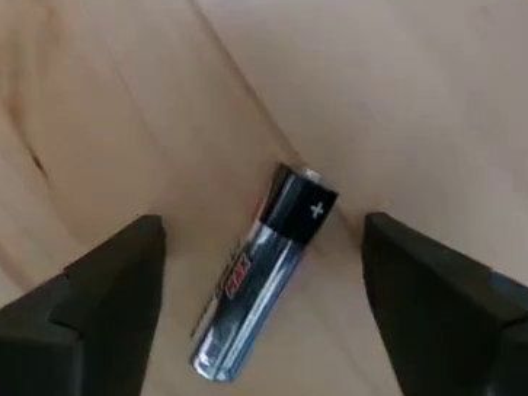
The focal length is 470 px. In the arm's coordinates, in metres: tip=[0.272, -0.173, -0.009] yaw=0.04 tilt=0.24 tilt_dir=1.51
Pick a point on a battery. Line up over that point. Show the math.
Battery: pixel (297, 207)
Spot straight below the gripper: (260, 233)
Error right in the picture ~ 0.006 m
Error up in the picture ~ 0.009 m
Picture right, in the arm's axes = (cos(yaw), sin(yaw)) = (cos(0.04), sin(0.04)) = (0.999, 0.040)
Picture up, in the arm's axes = (-sin(yaw), cos(yaw)) = (-0.040, 0.999)
Move = error right * picture right + error up * picture up = 0.006 * (0.999, 0.040) + 0.009 * (-0.040, 0.999) = (0.006, 0.009) m
Goal = tip + move = (0.272, -0.173) + (0.006, 0.009) = (0.278, -0.164) m
Length of the move = sqrt(0.006**2 + 0.009**2) = 0.011 m
Lined up before moving (within 0.02 m)? 0.011 < 0.02, so yes
